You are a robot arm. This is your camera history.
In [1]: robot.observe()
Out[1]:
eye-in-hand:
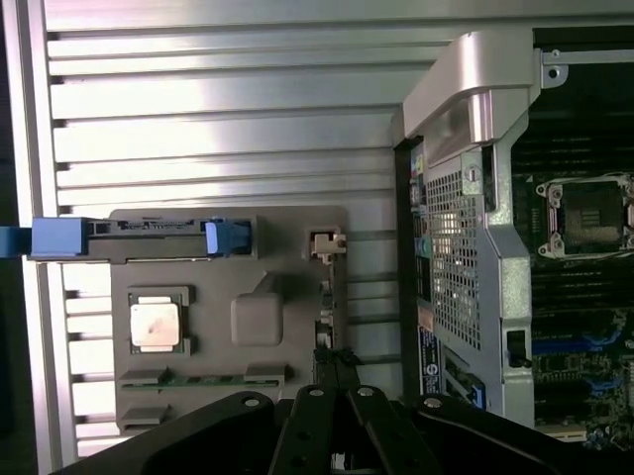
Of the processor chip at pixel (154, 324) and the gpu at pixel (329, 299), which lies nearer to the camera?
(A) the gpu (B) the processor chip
A

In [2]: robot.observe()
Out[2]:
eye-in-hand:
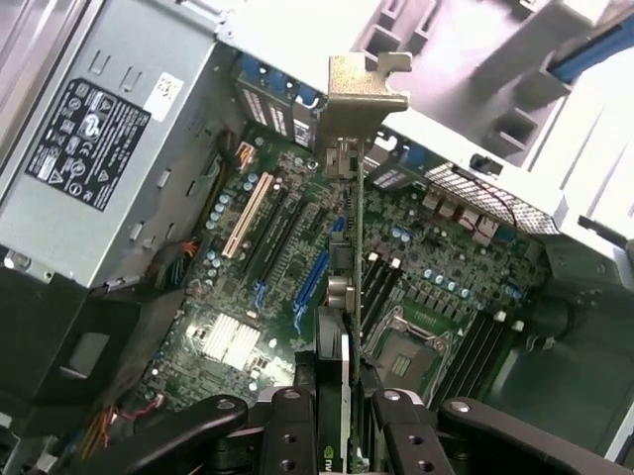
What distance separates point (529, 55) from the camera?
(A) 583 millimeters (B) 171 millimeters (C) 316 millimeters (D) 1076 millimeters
C

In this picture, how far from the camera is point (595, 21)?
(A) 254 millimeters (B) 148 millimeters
A

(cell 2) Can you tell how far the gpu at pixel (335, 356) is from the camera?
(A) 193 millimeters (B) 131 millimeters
B

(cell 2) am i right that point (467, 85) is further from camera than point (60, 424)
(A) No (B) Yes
B

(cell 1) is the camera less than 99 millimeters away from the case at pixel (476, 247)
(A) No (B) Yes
A

